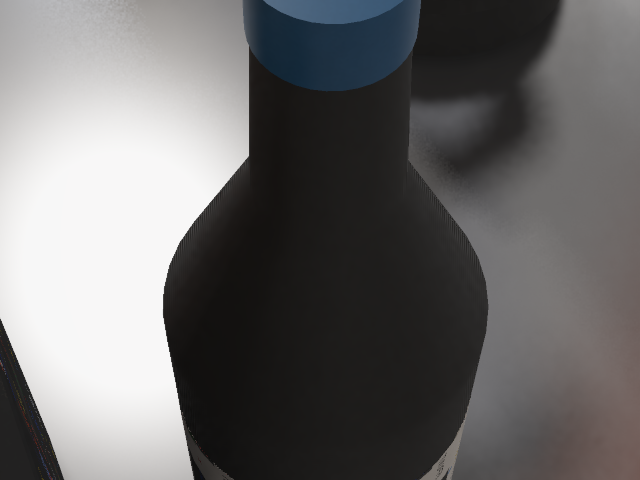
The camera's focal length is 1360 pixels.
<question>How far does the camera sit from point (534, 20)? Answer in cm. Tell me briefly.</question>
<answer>59.1 centimeters.</answer>
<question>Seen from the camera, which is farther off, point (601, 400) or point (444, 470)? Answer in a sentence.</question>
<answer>My answer is point (601, 400).</answer>
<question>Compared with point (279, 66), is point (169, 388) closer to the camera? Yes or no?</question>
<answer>No.</answer>
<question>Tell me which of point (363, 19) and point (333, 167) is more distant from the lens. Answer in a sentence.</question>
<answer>Point (333, 167) is further.</answer>
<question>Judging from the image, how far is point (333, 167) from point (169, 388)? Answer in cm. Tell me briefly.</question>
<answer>Roughly 27.9 centimeters in a straight line.</answer>
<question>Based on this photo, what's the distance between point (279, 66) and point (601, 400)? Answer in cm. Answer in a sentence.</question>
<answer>I'd say 31.7 centimeters.</answer>
